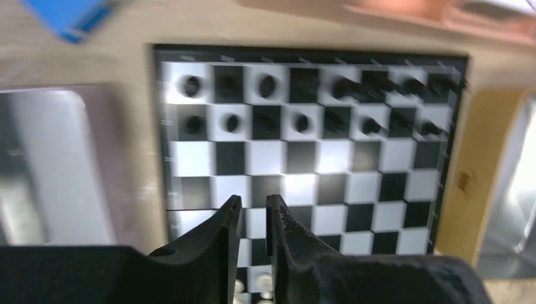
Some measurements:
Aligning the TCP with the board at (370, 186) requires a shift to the right.
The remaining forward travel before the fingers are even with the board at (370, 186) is 2.9 inches.
